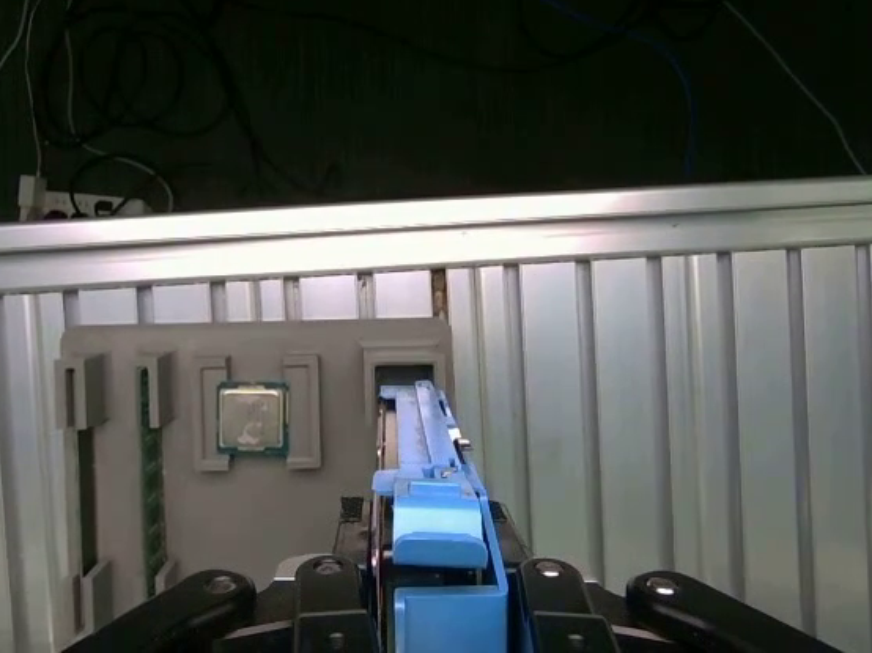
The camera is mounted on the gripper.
The processor chip at pixel 251,408 is roughly 3.4 cm across.
The distance from the camera to the processor chip at pixel 251,408 is 31.6 cm.
